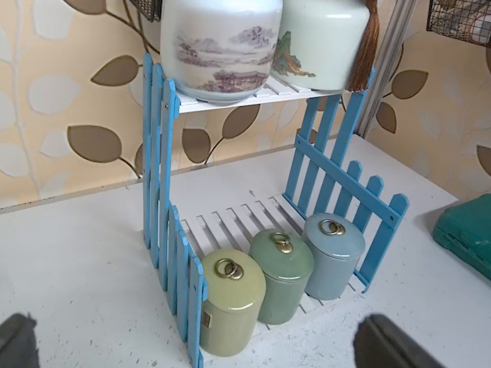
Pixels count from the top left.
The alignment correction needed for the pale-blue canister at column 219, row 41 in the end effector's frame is 2 centimeters to the right and 3 centimeters up.
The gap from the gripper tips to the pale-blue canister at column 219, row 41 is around 25 centimeters.
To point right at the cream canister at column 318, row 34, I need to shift 14 centimeters to the right and 2 centimeters up.
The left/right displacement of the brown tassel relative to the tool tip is 19 centimeters to the right.
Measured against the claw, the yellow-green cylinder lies right.
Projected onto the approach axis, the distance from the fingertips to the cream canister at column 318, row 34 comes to 33 centimeters.
